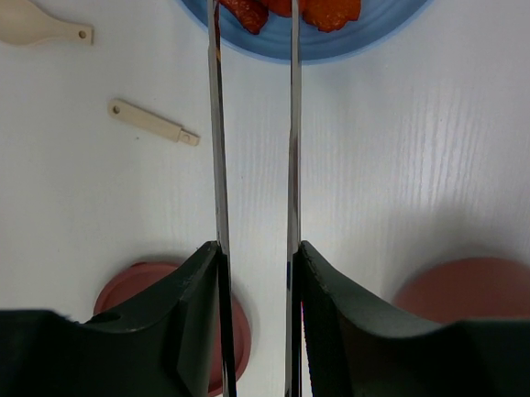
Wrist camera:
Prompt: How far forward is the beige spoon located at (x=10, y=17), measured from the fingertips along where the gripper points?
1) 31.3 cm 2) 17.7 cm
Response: 2

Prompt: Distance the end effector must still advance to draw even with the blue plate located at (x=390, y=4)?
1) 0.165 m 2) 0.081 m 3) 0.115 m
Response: 1

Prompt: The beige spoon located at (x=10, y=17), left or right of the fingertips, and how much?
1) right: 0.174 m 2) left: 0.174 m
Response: 2

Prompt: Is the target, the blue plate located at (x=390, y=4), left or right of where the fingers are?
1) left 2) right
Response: 2

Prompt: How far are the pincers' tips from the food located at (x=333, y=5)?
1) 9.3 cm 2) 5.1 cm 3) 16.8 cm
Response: 3

